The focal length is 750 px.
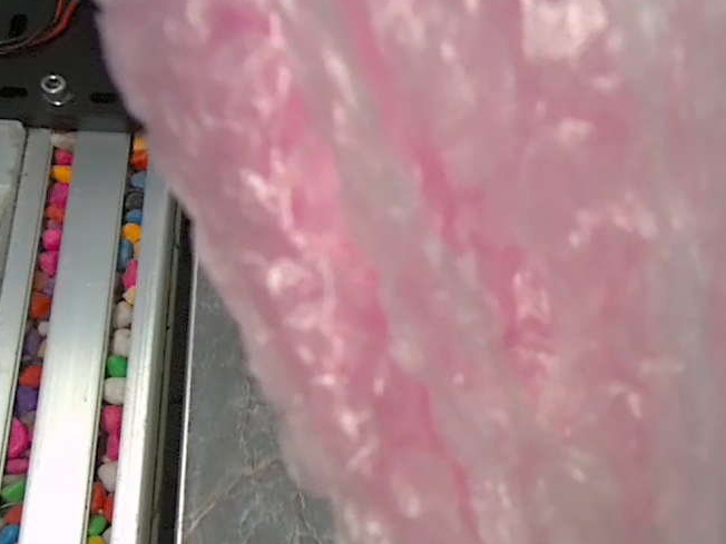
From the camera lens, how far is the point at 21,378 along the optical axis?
0.345 metres

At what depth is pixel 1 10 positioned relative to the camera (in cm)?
41.7

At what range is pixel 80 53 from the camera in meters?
0.408

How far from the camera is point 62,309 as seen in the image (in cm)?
35.7

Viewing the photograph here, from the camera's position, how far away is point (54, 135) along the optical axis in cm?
40.0

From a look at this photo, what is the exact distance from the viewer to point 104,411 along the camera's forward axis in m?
0.338

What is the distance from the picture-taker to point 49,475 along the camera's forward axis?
12.74 inches

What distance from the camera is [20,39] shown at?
41.0 cm

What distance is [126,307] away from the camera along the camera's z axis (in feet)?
1.184
